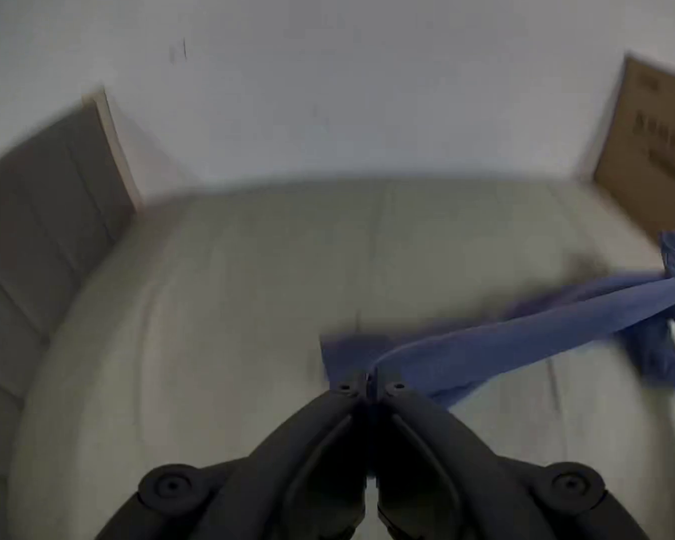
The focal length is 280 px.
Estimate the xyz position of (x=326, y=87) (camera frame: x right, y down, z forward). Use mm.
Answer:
(-35, -415, 565)

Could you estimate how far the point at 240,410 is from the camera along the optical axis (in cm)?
29.8

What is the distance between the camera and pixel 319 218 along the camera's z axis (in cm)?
57.0

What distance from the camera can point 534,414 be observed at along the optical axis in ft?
0.82

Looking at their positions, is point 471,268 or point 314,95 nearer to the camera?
point 471,268

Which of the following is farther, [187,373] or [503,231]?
[503,231]

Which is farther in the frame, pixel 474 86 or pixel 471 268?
pixel 474 86

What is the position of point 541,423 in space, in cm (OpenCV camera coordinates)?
(22.6, 18.2, 23.9)

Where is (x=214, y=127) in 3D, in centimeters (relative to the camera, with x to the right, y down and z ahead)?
(-32.0, -35.1, 62.2)

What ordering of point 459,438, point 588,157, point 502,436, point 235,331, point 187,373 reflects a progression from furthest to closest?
point 588,157
point 235,331
point 187,373
point 502,436
point 459,438

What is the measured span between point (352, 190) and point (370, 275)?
0.918 ft

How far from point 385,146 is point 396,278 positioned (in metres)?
0.41

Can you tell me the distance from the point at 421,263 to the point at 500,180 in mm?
436

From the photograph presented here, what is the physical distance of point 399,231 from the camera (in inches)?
20.29

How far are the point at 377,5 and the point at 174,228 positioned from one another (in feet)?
2.21

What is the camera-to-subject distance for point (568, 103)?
52.9 cm

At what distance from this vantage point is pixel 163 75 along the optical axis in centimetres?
50.8

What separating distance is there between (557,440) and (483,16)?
0.80 m

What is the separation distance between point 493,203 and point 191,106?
77.0 centimetres

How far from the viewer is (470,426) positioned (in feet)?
0.85

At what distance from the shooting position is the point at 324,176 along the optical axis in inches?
28.14

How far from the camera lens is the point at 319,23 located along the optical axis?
0.46 metres

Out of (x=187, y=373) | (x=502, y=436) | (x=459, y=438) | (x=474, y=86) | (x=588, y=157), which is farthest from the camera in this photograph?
(x=588, y=157)
